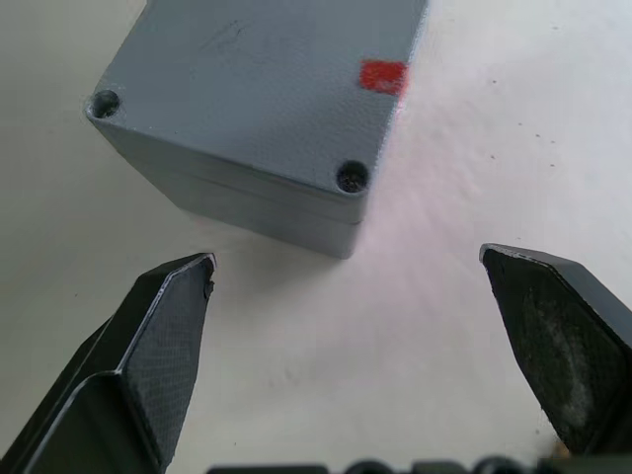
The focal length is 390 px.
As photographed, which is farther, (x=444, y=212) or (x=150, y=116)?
(x=444, y=212)

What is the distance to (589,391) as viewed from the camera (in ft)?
0.21

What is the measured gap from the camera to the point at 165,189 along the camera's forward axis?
12.2 centimetres

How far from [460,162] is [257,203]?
0.08 metres

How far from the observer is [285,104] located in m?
0.09

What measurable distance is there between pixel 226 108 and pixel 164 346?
5.5 cm

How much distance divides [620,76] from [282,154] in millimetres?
160

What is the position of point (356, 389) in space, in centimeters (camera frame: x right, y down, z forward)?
(1.4, 5.0, 12.5)

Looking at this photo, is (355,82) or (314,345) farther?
(314,345)

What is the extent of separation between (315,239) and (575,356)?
0.245 ft

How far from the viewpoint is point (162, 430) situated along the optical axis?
6.7 centimetres

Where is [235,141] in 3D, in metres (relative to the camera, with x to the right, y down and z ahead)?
(-0.018, -0.021, 0.088)

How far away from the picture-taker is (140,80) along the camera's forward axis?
9.4 cm

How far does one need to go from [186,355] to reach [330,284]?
0.07 m

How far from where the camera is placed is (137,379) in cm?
6.1

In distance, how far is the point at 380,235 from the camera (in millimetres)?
141

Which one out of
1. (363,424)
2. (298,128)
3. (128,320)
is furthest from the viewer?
(363,424)

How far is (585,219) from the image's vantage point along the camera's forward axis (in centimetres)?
14.0

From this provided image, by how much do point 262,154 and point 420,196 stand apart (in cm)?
7.8

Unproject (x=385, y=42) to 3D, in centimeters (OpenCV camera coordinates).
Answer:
(1.7, -4.8, 9.5)

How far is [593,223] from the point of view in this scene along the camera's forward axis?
14.0 centimetres

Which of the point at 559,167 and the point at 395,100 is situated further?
the point at 559,167

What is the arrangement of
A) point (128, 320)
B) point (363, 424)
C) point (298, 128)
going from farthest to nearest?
1. point (363, 424)
2. point (298, 128)
3. point (128, 320)
